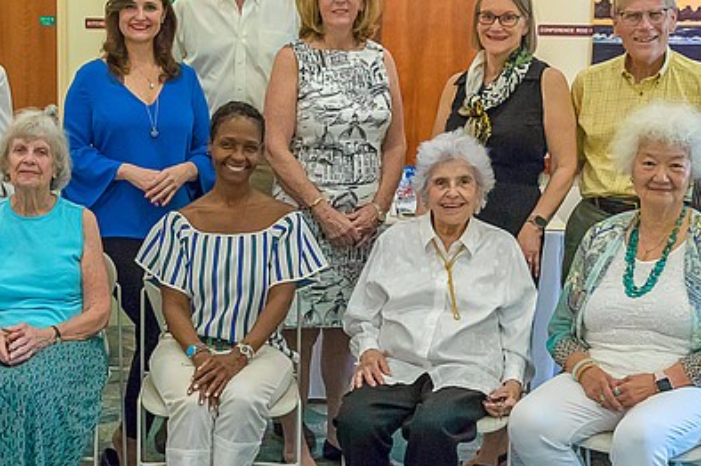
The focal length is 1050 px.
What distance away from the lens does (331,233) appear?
3143 millimetres

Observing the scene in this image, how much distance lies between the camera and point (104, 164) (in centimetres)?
308

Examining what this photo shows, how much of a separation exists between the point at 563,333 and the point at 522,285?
168mm

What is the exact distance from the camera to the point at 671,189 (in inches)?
104

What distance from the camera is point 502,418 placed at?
269cm

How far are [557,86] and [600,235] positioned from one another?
0.54 meters

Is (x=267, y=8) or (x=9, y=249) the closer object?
(x=9, y=249)

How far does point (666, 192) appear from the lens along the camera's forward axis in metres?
2.66

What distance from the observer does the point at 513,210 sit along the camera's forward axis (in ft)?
10.3

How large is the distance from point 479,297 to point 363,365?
14.3 inches

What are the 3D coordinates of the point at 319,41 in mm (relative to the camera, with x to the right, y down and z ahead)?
(-96, -586, 3233)

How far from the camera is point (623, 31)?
10.1 feet

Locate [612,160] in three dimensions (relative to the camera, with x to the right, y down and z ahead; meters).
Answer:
(0.76, -0.21, 3.09)

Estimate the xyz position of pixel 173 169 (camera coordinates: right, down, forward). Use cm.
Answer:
(-53, -19, 310)

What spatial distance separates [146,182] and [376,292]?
755 millimetres

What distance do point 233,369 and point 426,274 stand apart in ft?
1.92

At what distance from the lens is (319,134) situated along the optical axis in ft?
10.4

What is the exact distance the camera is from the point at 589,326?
8.99ft

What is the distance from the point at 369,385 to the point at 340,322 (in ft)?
1.67

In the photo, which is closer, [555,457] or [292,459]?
[555,457]
